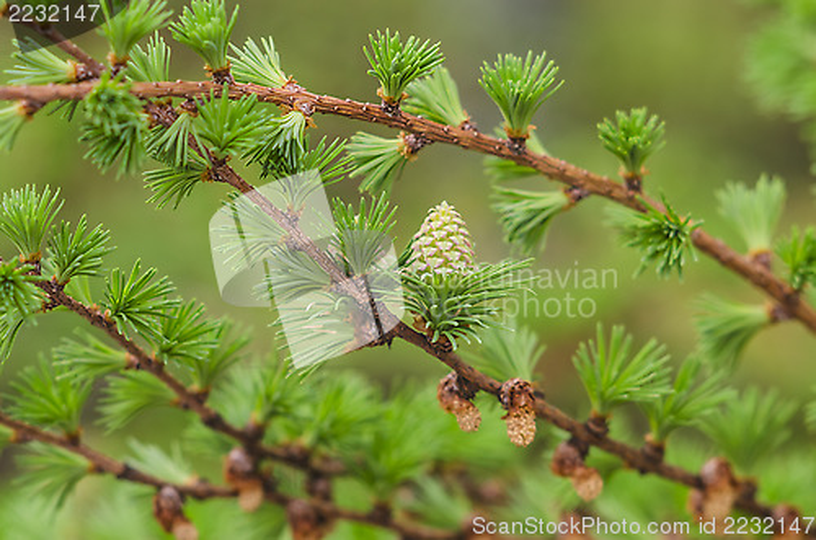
1. Estimate depth: the brown seed cone at x=519, y=411.
Options: 230 millimeters | 97 millimeters | 149 millimeters | 355 millimeters
230 millimeters
2. Guess how far the young green cone at x=443, y=245 is from the lens.
Options: 159 millimeters | 80 millimeters | 224 millimeters | 113 millimeters
224 millimeters
3. Based on this photo, what's the distance between the young green cone at x=443, y=245 and the small brown cone at x=715, y=493?
Options: 12 millimeters | 104 millimeters | 25 millimeters | 51 millimeters
104 millimeters
4. How much further away from here is the spot at pixel x=395, y=464 than the spot at pixel x=421, y=252?
Options: 75 millimeters | 22 millimeters | 12 millimeters | 41 millimeters
75 millimeters
5. How far into the scene is the small brown cone at x=715, y=493, counting from the camera?
Options: 706 millimeters | 277 millimeters | 173 millimeters | 442 millimeters
277 millimeters
6. If I drew a straight line from the spot at pixel x=395, y=464 to the brown seed cone at x=519, y=411, how long would it be?
Options: 19 millimeters | 78 millimeters | 39 millimeters
78 millimeters
7. depth of the spot at pixel x=368, y=447
Options: 304 millimeters | 607 millimeters | 2415 millimeters | 1211 millimeters
304 millimeters
8. Checking: how far is the spot at pixel x=784, y=287 from my camera right now?
Options: 439 millimeters | 281 millimeters
281 millimeters
